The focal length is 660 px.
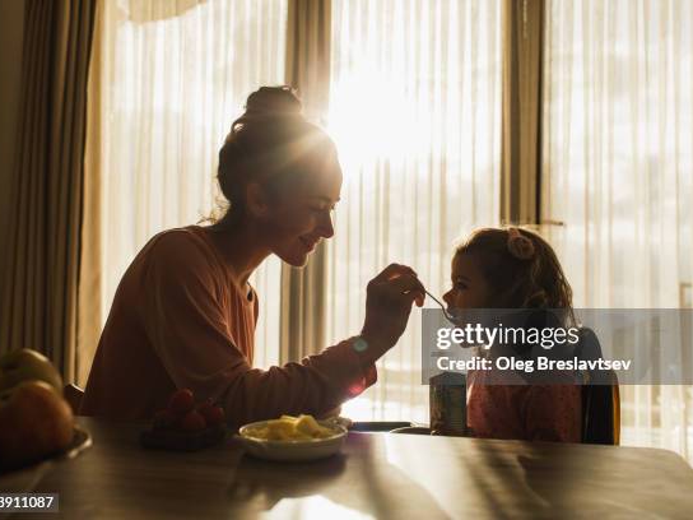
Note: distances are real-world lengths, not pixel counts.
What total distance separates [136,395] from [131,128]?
2.15m

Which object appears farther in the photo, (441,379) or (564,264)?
(564,264)

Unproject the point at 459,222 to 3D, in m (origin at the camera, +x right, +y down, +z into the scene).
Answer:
(0.48, -0.16, 2.79)

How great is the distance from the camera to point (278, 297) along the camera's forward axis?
2989 millimetres

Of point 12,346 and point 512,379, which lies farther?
point 12,346

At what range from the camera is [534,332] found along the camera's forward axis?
5.99 feet

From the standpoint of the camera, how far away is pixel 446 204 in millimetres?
2786

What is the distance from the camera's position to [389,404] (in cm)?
282

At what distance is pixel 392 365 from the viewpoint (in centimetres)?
281

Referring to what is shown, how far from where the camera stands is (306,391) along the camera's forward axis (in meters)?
1.12

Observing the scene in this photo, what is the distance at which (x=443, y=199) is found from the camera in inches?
110

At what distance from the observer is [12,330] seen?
9.96 feet

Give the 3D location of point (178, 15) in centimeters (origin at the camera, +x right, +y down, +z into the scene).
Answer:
(-79, -115, 310)

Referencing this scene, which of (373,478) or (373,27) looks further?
(373,27)

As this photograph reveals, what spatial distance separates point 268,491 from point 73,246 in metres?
2.60

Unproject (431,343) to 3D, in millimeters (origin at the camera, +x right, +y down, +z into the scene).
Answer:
(361, 356, 2800)

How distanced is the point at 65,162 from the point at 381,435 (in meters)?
2.54

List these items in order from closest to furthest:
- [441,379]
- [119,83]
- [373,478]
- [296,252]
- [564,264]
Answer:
[373,478] → [441,379] → [296,252] → [564,264] → [119,83]

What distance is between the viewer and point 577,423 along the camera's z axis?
1.47 m

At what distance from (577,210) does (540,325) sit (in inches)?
39.6

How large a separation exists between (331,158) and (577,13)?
5.82 ft

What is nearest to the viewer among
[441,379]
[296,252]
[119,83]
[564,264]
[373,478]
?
[373,478]

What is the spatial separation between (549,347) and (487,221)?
1160 millimetres
